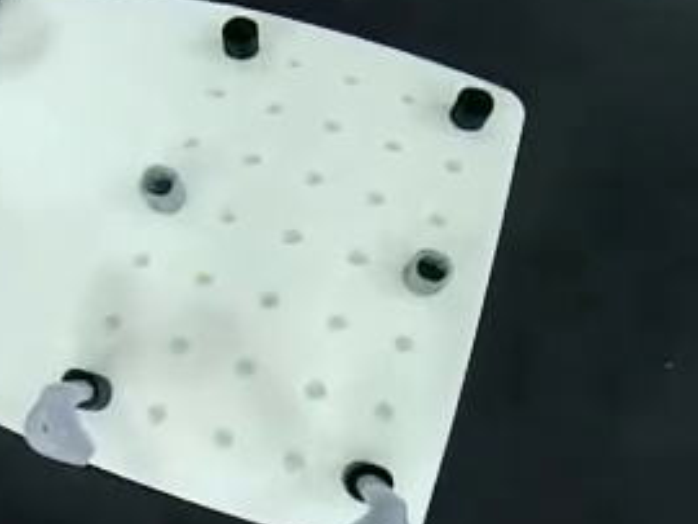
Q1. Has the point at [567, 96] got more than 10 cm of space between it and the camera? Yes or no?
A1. Yes

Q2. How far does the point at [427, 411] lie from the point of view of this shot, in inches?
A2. 5.8 in, roughly.

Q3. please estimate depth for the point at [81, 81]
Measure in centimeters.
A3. Somewhere near 16.7 cm.

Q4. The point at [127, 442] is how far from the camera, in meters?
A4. Close to 0.135 m.

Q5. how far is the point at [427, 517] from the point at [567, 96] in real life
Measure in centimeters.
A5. I get 16.2 cm.

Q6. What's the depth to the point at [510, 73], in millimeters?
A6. 196 mm or so.

